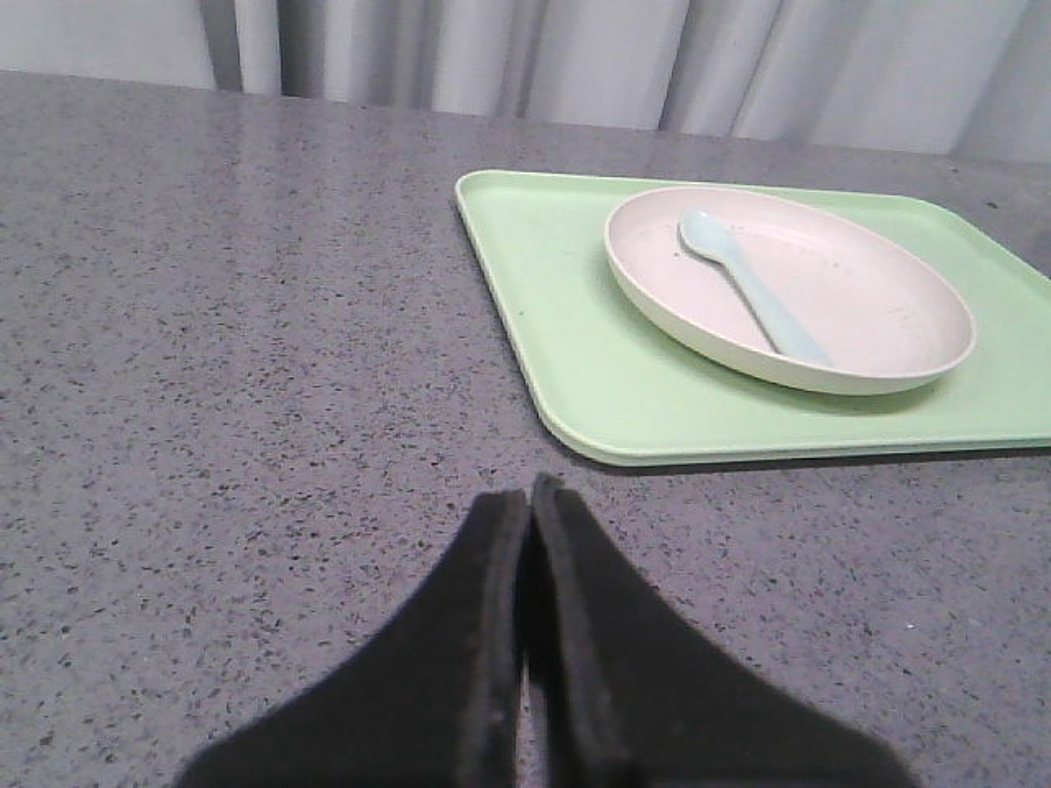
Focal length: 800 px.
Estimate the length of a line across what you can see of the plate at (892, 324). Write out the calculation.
Physical size: about 19.2 cm
Opposite edges: (604, 232), (969, 353)
Apparent size = sqrt((969 - 604)^2 + (353 - 232)^2) = 385 px
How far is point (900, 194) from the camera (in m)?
0.66
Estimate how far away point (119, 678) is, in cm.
22.0
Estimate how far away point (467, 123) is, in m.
0.62
